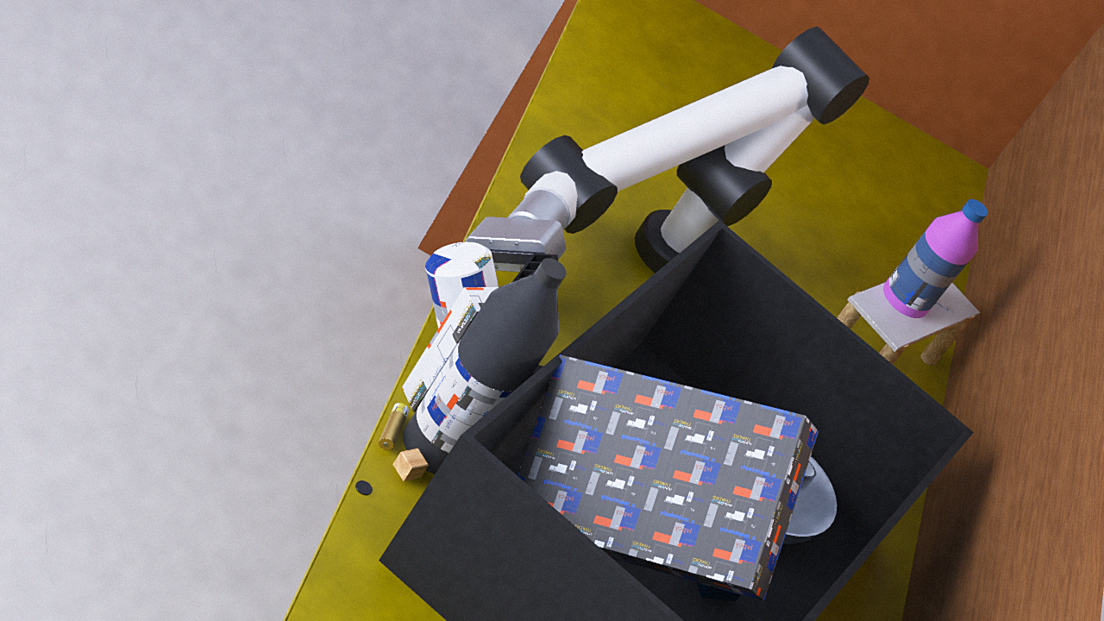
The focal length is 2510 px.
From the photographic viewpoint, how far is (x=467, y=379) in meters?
2.79

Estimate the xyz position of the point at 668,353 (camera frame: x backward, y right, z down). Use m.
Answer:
(-3.183, 0.148, 0.054)

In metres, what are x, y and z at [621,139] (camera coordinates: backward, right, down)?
(-3.168, 0.088, -0.216)

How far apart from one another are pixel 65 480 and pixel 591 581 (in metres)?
1.19

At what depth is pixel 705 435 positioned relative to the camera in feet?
8.79

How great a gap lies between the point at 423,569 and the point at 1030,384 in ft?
2.72

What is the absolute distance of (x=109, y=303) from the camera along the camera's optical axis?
12.520ft

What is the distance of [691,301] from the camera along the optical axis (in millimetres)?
3132

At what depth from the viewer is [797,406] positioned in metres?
3.12

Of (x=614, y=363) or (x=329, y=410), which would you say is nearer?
(x=614, y=363)

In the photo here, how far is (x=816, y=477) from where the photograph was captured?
3096mm

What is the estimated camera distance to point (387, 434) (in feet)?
9.39

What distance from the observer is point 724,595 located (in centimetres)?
293.8

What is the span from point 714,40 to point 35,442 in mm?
1157

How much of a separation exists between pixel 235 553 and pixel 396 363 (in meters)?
0.53

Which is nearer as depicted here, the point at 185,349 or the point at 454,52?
the point at 185,349

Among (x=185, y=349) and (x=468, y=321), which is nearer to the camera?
(x=468, y=321)
